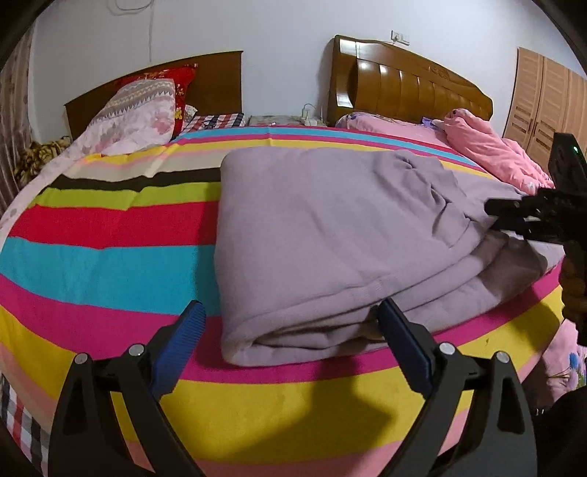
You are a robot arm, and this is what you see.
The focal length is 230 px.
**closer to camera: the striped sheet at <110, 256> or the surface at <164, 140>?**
striped sheet at <110, 256>

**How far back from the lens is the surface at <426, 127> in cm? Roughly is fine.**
139

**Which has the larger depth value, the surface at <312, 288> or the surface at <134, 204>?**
surface at <134, 204>

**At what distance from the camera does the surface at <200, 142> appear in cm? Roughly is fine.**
39

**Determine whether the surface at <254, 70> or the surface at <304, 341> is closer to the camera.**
surface at <304, 341>

